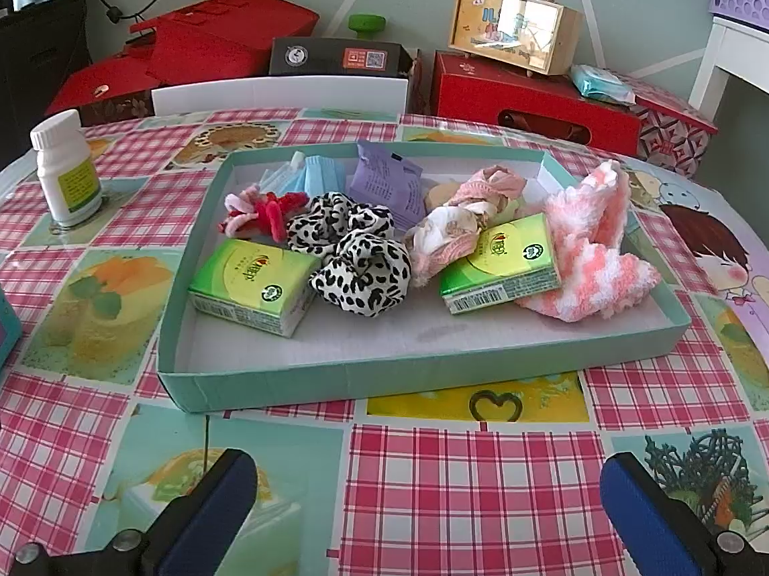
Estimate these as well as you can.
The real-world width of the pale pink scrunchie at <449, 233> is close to 0.028 m.
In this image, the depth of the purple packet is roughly 0.285 m.
